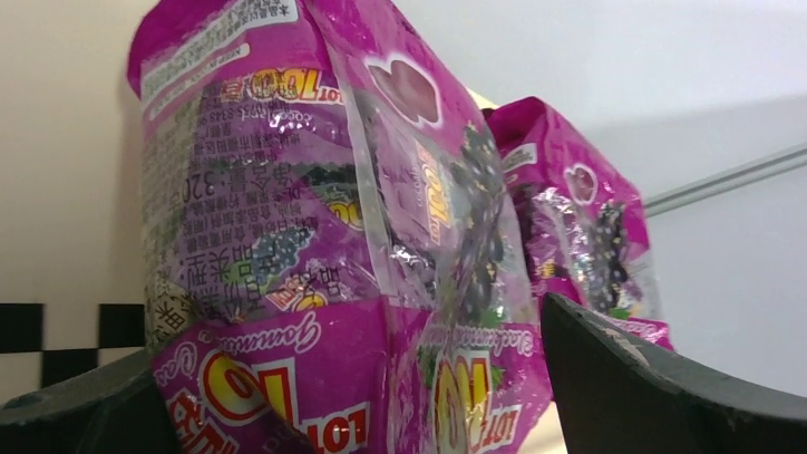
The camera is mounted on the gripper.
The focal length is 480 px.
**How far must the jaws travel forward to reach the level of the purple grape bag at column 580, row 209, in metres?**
0.098 m.

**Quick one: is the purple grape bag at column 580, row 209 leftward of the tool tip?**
No.

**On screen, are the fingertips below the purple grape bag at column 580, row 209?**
Yes.

